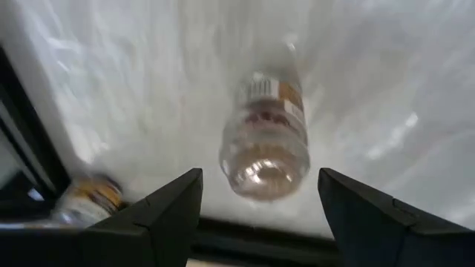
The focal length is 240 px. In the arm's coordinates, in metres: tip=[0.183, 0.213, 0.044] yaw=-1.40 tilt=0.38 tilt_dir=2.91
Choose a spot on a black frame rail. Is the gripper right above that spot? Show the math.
Black frame rail: at (30, 141)
Where the gripper would land: (261, 178)
Offset right in the picture ≈ -0.176 m
Offset up in the picture ≈ -0.033 m, after correcting for the viewing angle (in raw pixels, the point is above the landing spot)
Picture right, in the arm's axes = (cos(yaw), sin(yaw)) = (cos(-1.40), sin(-1.40)) = (0.170, -0.985)
Picture up, in the arm's axes = (-sin(yaw), cos(yaw)) = (0.985, 0.170)
Move = offset right × picture right + offset up × picture up = -0.176 × (0.170, -0.985) + (-0.033) × (0.985, 0.170) = (-0.062, 0.168) m
Target = tip + move = (0.183, 0.213) + (-0.062, 0.168) = (0.121, 0.381) m
Distance to move = √((-0.062)² + 0.168²) = 0.179 m
Lined up (within 0.02 m)? 0.179 ≥ 0.02, so no
